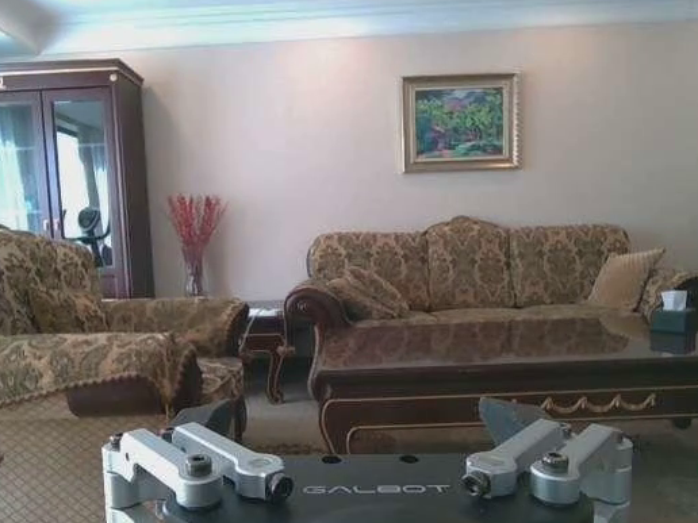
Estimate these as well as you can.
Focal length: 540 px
The z-distance from the camera to the armchair at [46, 360] is 1.34 m.
From the viewpoint of this photo, the sofa at [479, 273] is 3.46 m away.
The spot at pixel [480, 347] lies at roughly 1.92 m from the camera.
Looking at the spot at pixel [551, 391] and the spot at pixel [245, 387], the camera sits closer to the spot at pixel [551, 391].
The distance between the camera and the spot at pixel [191, 215] comes out to 3.53 m.
